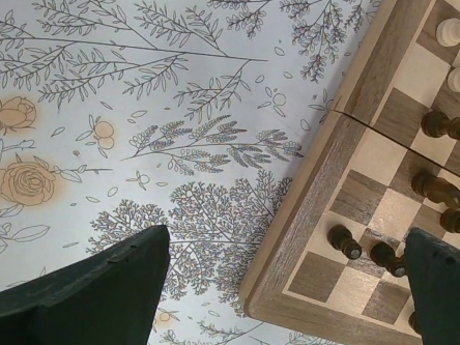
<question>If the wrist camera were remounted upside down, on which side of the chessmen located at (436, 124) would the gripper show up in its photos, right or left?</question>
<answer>Right.</answer>
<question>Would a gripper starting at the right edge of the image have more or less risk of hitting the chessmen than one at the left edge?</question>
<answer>More.</answer>
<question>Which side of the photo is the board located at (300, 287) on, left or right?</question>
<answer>Right.</answer>
